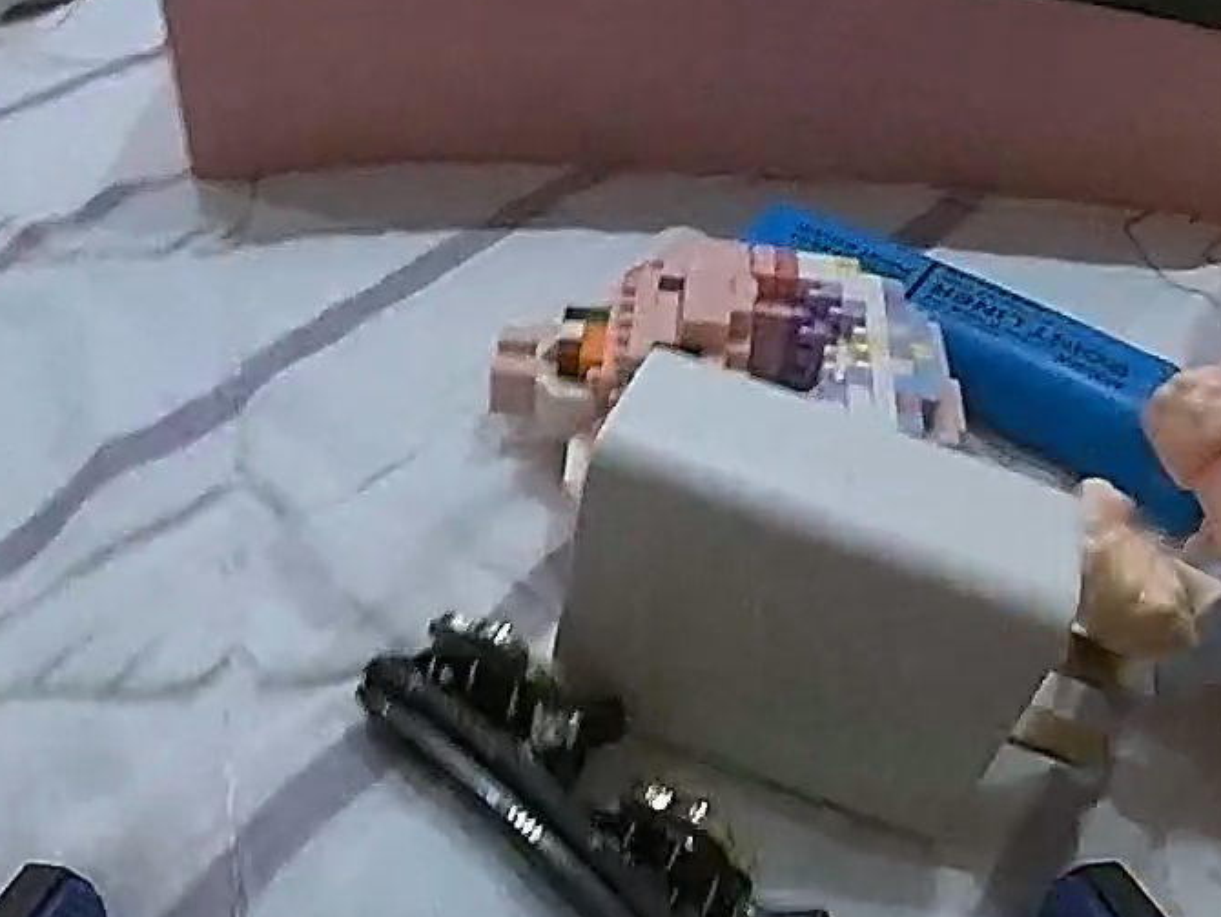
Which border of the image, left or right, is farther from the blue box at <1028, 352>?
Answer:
Left.
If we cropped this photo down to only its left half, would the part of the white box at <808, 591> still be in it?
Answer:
No.
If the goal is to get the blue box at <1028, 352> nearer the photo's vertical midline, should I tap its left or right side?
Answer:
Right.
